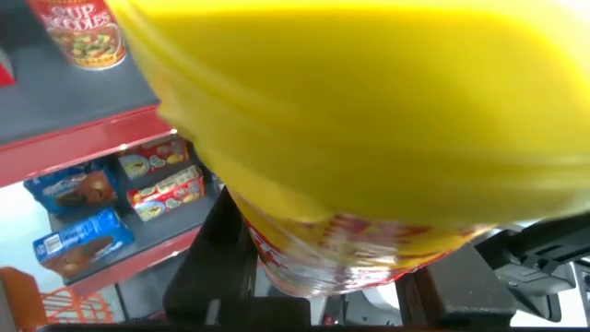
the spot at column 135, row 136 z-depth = 35.9 centimeters.
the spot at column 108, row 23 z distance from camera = 33.1 centimeters.
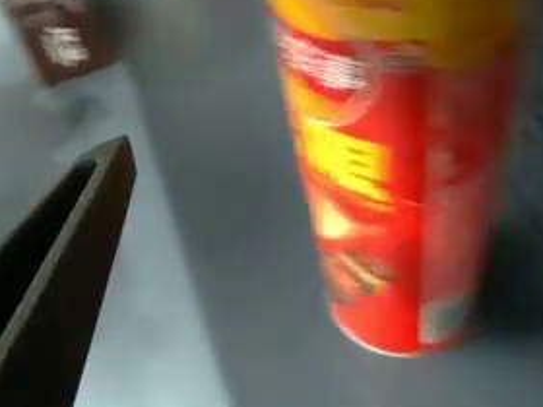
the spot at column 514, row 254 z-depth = 30.7 centimeters.
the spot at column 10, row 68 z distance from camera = 45.6 centimeters.
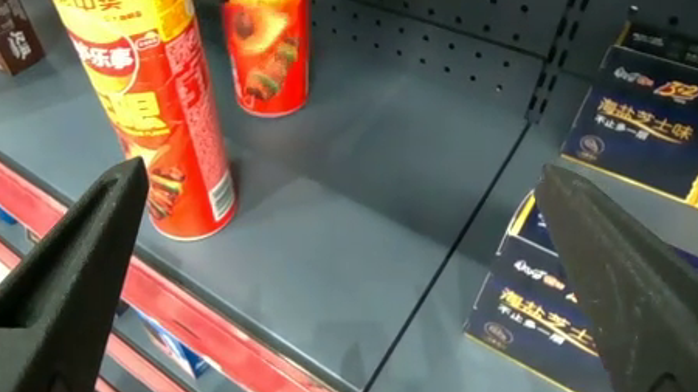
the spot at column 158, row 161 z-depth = 30.7 centimeters.
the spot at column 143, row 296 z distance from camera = 37.4 centimeters.
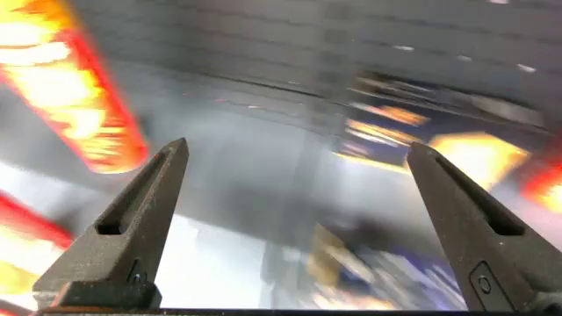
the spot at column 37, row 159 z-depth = 38.8 centimeters.
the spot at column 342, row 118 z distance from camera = 36.7 centimeters.
